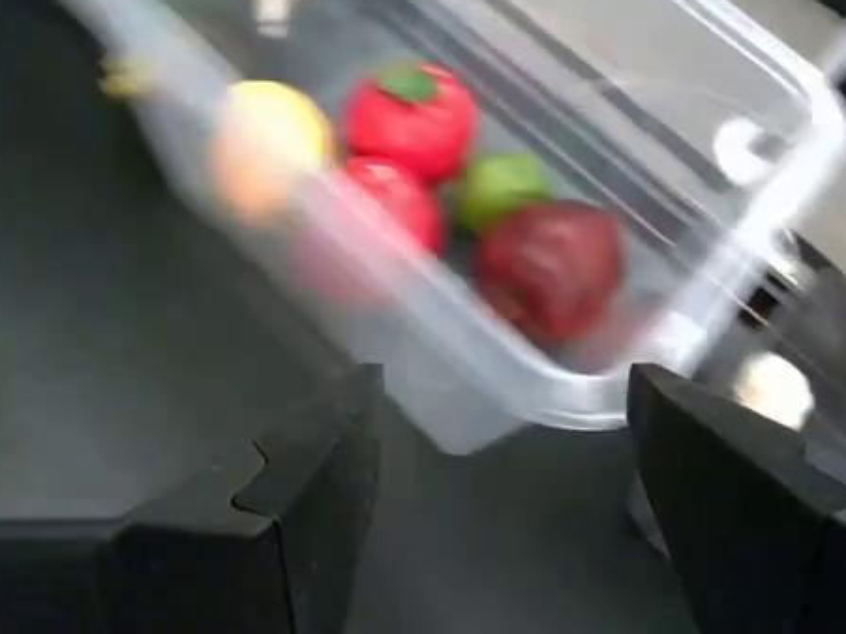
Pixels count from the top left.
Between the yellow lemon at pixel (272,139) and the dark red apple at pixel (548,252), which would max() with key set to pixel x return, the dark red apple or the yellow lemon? the dark red apple
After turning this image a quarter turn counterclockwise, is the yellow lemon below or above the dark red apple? below
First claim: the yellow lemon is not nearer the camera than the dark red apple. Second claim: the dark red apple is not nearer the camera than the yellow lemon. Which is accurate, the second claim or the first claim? the second claim
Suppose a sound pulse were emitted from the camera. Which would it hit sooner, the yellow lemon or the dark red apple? the yellow lemon
